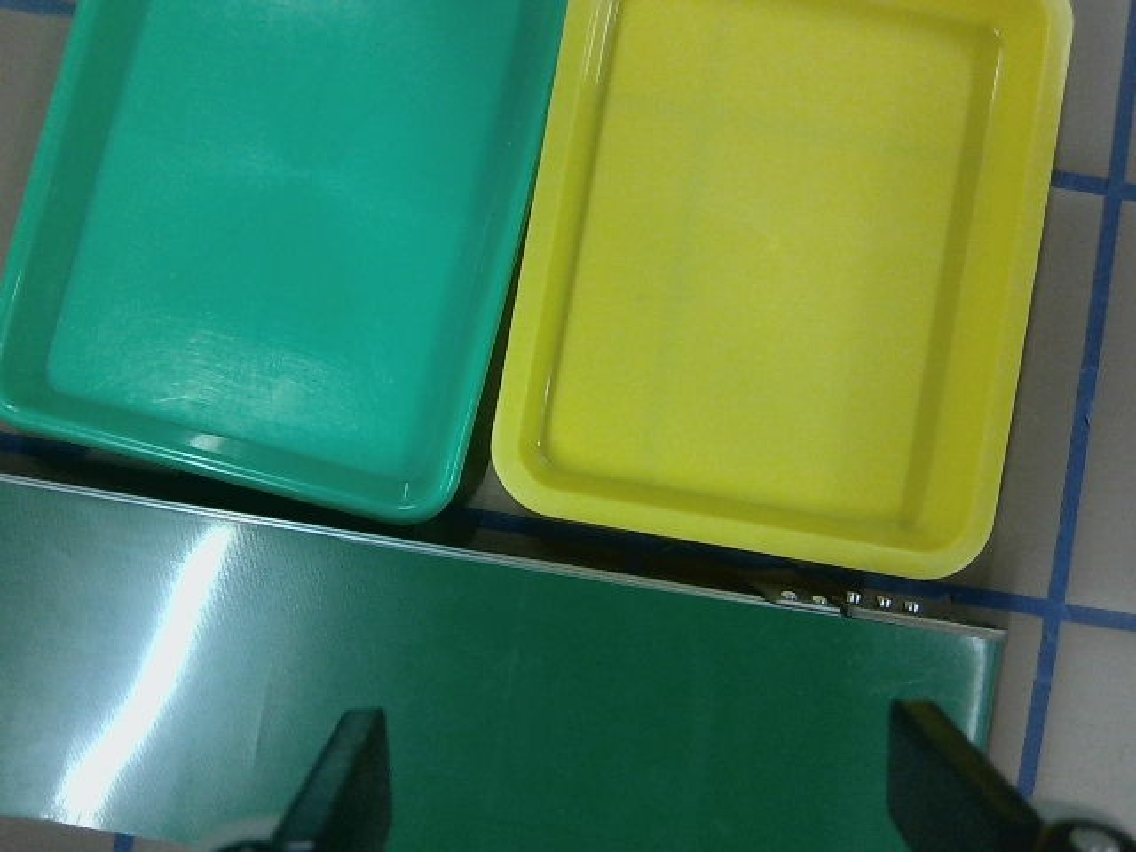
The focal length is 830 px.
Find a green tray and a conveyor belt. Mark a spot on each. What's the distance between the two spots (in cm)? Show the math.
Green tray: at (233, 339), depth ≈ 44.6 cm
Conveyor belt: at (151, 622), depth ≈ 37.8 cm
Difference in the image plane ≈ 13.7 cm
Depth difference = 44.6 − 37.8 = 6.8 cm
Distance = √(difference in the image plane² + depth difference²) = √(13.7² + 6.8²) = 15.3 cm
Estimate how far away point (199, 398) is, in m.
0.445
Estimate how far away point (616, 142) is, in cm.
45.3
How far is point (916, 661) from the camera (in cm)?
38.3
